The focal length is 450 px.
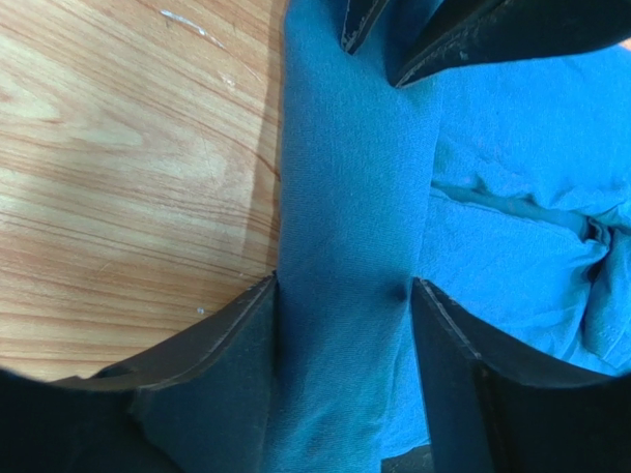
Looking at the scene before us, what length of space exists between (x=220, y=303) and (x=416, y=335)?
63 millimetres

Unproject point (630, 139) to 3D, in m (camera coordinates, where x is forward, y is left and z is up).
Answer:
(0.266, -0.198, 0.061)

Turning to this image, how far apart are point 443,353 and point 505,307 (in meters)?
0.141

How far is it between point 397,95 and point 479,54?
39mm

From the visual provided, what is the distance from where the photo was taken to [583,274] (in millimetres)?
257

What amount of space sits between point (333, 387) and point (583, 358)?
19.9 cm

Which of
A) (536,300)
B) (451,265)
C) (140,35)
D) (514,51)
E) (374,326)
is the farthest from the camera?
(536,300)

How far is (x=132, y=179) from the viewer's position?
0.415 feet

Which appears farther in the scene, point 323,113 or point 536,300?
point 536,300

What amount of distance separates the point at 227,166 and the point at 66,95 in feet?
0.149

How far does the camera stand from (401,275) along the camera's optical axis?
14.8 centimetres

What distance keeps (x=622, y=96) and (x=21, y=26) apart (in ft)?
0.961

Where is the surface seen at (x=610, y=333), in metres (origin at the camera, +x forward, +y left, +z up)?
(0.257, -0.179, -0.059)

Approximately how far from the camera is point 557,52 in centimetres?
9.2

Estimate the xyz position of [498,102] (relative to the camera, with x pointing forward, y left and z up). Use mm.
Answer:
(204, -86, 63)

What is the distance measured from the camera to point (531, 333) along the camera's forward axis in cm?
23.3

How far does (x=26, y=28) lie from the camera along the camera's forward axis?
0.110 metres

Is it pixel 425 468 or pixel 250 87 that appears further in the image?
pixel 425 468

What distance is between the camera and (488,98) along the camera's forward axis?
19.9 cm

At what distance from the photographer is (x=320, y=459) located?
0.143 metres

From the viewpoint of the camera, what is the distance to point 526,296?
229 millimetres

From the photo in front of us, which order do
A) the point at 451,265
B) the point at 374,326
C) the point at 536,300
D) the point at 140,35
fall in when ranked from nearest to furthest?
the point at 140,35, the point at 374,326, the point at 451,265, the point at 536,300

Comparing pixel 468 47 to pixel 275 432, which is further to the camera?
pixel 275 432
